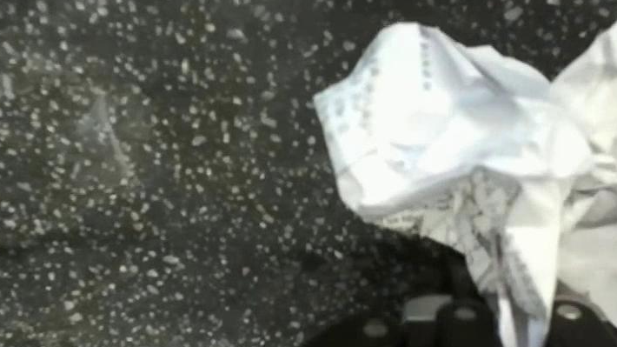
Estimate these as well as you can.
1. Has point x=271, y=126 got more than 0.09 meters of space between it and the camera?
yep
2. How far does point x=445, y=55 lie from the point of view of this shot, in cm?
14.0 centimeters
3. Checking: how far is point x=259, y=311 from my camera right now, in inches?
7.2 inches
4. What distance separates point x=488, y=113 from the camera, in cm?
13.6 centimeters
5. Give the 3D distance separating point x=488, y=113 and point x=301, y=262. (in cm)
6.8 centimeters
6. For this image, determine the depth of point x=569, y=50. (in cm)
14.4 centimeters
